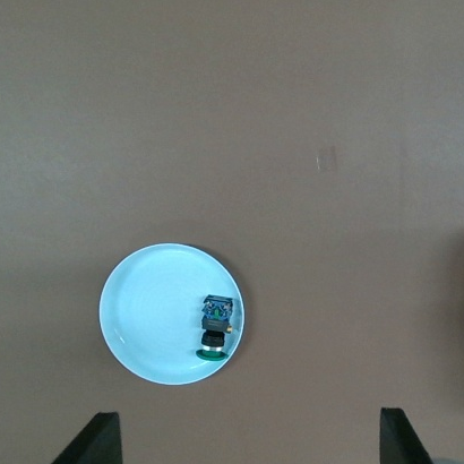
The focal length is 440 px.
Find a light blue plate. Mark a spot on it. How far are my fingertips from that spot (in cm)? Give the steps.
Where the fingertips would meet: pixel (253, 417), depth ≈ 16.4 cm
Light blue plate: pixel (147, 320), depth ≈ 57.4 cm
Ahead = object depth - fingertip depth = 57.4 - 16.4 = 41.0 cm
Right of the fingertips ≈ -16.4 cm
Down from the fingertips ≈ 2.9 cm
Total distance = sqrt(ahead^2 + right^2 + down^2) = sqrt(41.0^2 + (-16.4)^2 + 2.9^2) = 44.3 cm
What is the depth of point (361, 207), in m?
0.556
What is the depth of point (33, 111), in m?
0.546
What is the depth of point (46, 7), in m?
0.531
